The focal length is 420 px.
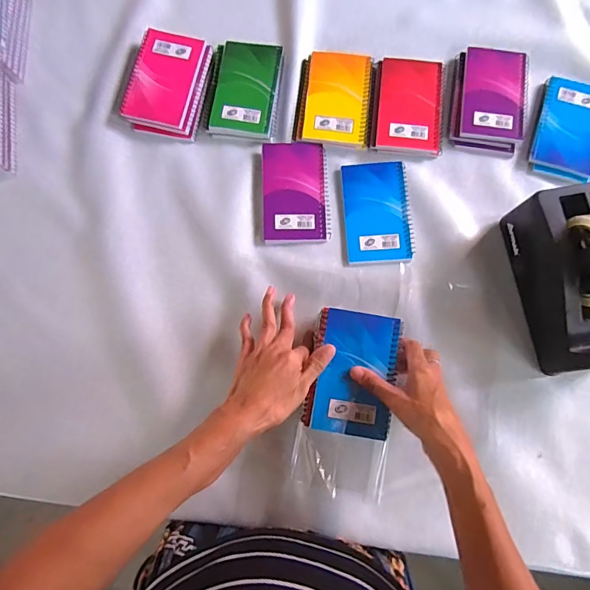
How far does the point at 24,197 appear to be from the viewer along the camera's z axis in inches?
21.67

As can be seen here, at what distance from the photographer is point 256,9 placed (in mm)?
608

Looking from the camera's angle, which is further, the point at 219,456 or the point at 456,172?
the point at 456,172

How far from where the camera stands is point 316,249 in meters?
0.541

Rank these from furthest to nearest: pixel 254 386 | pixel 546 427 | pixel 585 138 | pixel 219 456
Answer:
pixel 585 138 > pixel 546 427 > pixel 254 386 > pixel 219 456

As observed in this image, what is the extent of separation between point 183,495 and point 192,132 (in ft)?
1.443

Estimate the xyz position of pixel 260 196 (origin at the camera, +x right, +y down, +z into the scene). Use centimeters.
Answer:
(-4.4, -12.9, 54.8)

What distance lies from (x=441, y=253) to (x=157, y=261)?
14.20 inches

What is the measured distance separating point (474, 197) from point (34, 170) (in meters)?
0.582

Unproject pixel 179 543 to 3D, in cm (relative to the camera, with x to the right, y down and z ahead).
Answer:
(-12.0, 25.8, 44.6)

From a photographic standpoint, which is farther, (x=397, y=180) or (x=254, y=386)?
(x=397, y=180)

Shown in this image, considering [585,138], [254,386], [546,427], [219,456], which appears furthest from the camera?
[585,138]

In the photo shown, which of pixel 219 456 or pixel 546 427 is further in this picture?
pixel 546 427

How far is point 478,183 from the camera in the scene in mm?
561

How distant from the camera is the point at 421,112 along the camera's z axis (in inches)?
21.95

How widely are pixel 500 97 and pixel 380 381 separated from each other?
417 mm

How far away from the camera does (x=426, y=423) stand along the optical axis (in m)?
0.383

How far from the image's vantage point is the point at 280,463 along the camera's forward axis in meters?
0.493

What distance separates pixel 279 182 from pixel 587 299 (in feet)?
1.239

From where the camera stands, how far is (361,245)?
53.8cm

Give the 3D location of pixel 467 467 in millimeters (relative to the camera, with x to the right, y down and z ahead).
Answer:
(145, 144, 355)

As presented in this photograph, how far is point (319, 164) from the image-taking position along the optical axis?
554mm

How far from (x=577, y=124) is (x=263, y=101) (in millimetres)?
424
